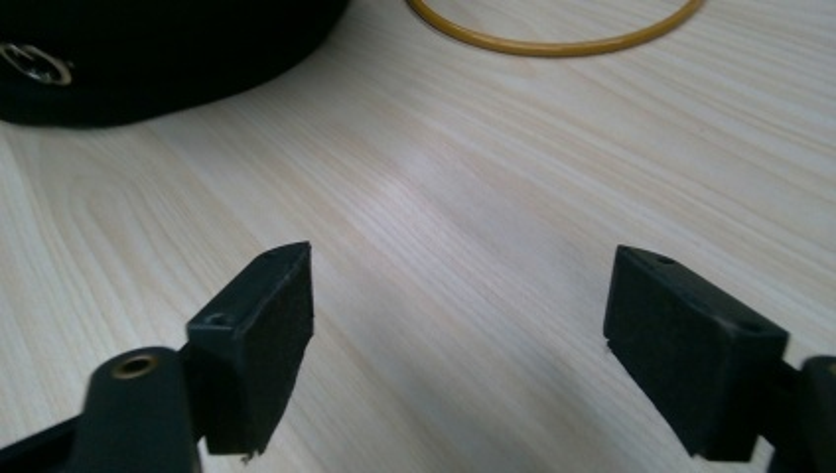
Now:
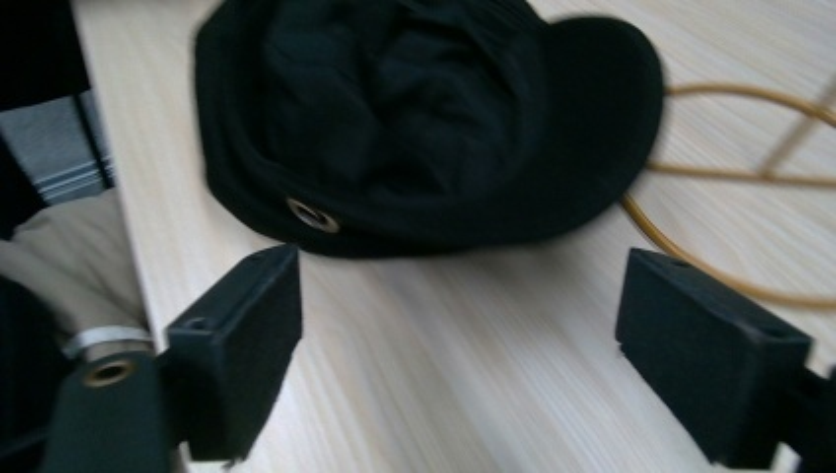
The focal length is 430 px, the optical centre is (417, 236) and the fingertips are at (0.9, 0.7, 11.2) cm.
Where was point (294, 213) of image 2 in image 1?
[17, 68]
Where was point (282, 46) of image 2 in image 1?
out of view
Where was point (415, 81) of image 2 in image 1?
out of view
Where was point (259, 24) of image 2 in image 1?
out of view
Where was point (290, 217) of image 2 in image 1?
[20, 78]
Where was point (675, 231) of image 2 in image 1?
[466, 19]
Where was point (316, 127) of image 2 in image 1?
out of view
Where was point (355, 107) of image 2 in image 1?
out of view
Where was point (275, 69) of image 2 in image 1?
out of view
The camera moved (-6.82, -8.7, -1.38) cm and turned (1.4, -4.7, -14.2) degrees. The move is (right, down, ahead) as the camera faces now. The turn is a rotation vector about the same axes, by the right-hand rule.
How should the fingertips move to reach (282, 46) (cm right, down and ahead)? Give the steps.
In image 1: out of view, so can't triangulate
Depth ≈ 22.4 cm
Right of the camera = (x - centre x) * depth / focal length = (282 - 417) * 22.4 / 430 = -7.0 cm
Down from the camera = (y - centre y) * depth / focal length = (46 - 236) * 22.4 / 430 = -9.9 cm
From the fingertips = (right, down, depth) - fingertips = (-7.0, -9.9, 22.4) - (0.9, 0.7, 11.2) = (-7.9, -10.6, 11.2) cm
Between the fingers? no
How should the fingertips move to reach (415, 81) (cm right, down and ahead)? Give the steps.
In image 1: out of view, so can't triangulate
Depth ≈ 24.7 cm
Right of the camera = (x - centre x) * depth / focal length = (415 - 417) * 24.7 / 430 = -0.1 cm
Down from the camera = (y - centre y) * depth / focal length = (81 - 236) * 24.7 / 430 = -8.9 cm
From the fingertips = (right, down, depth) - fingertips = (-0.1, -8.9, 24.7) - (0.9, 0.7, 11.2) = (-1.0, -9.6, 13.5) cm
Between the fingers? no
